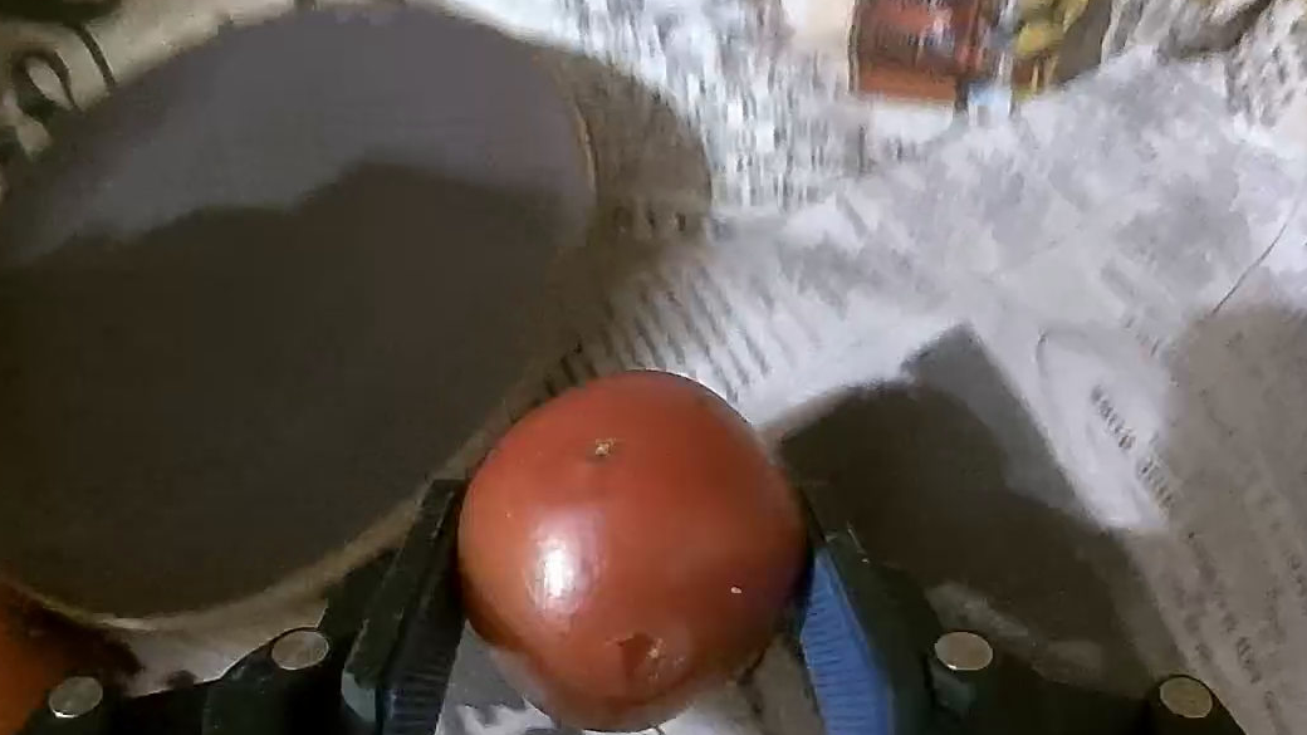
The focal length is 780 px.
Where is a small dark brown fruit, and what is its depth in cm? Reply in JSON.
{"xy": [628, 534], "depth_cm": 8.7}
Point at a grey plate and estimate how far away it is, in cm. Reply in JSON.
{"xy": [272, 279], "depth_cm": 18.2}
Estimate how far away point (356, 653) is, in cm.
7.4
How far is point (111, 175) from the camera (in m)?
0.202
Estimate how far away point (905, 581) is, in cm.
8.8
